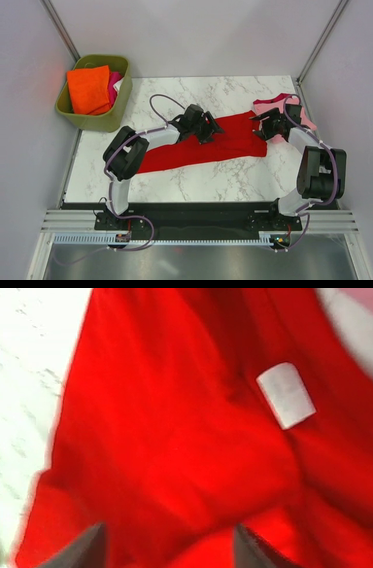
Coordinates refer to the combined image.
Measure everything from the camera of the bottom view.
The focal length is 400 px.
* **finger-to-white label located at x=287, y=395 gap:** 7.6 cm
